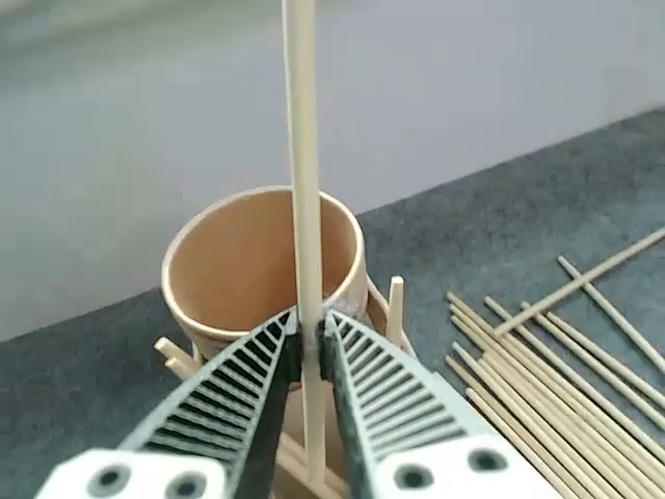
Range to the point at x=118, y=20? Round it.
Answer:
13 inches.
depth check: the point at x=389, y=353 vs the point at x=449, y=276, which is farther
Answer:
The point at x=449, y=276.
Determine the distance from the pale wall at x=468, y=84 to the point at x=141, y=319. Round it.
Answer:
15 inches.
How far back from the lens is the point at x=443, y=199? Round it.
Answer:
19 inches.
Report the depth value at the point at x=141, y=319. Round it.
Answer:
17 inches.
